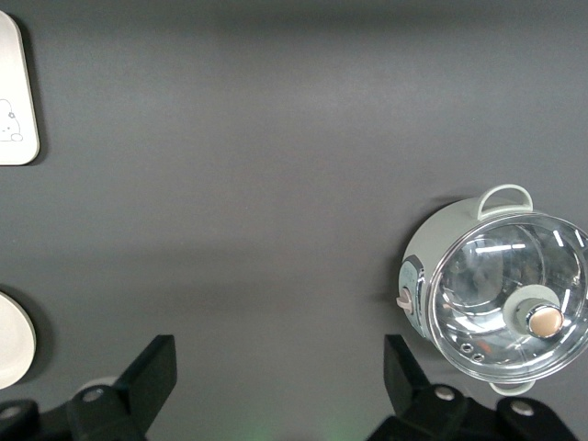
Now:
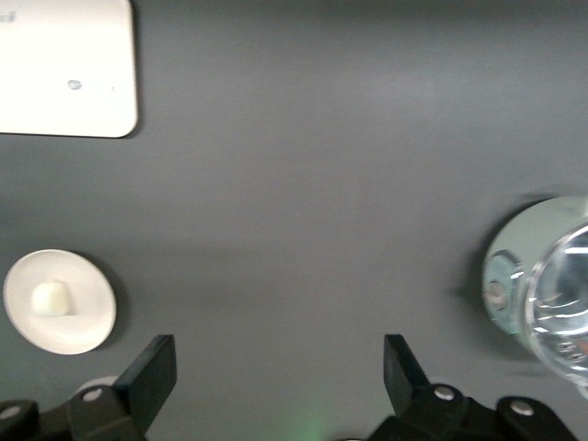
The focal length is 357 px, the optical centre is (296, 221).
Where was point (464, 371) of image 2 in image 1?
hidden
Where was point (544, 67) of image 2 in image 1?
[439, 74]
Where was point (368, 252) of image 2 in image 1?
[288, 264]
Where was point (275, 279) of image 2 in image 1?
[198, 297]
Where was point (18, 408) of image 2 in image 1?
on the gripper
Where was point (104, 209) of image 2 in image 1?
[15, 238]
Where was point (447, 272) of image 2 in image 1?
[368, 278]
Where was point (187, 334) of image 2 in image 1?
[116, 359]
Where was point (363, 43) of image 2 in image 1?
[261, 58]
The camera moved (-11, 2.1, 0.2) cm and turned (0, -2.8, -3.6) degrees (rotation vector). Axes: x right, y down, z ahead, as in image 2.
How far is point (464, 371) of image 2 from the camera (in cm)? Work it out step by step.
Same point in image 1: hidden, so can't triangulate
Depth ~ 63.1 cm
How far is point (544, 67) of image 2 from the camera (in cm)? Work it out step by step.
Same point in image 1: (439, 74)
Lens distortion: small
With the camera's turn undone = (439, 74) rotated by (0, 2.8, 3.6) degrees = (469, 81)
Parallax in x = 469 - 544 = -75 px
Pixels from centre = 469 - 296 = 173 px
Depth = (focal length * move right - pixels from centre * move ahead) / parallax = (357 * (-11) - 173 * 0.2) / (-75) = (-3927 - 34.6) / (-75) = -3961.6 / (-75) = 52.8 cm
